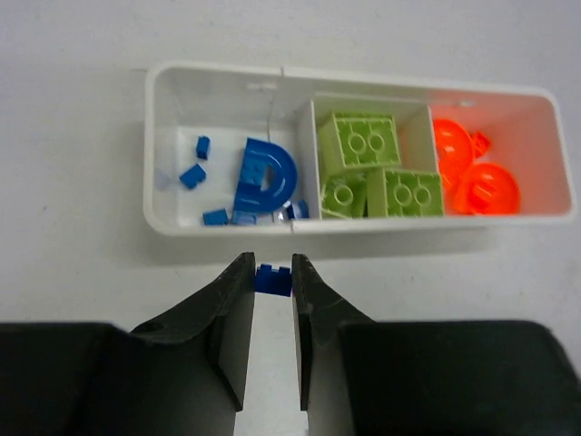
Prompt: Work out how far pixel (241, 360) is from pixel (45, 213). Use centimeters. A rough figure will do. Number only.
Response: 19

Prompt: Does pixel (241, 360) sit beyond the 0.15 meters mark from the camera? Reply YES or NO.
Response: NO

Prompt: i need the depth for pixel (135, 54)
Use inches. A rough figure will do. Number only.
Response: 10

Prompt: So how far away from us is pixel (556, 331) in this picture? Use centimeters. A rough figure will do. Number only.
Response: 29

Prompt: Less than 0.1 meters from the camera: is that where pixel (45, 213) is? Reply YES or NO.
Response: NO

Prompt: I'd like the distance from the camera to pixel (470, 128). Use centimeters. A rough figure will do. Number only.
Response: 29

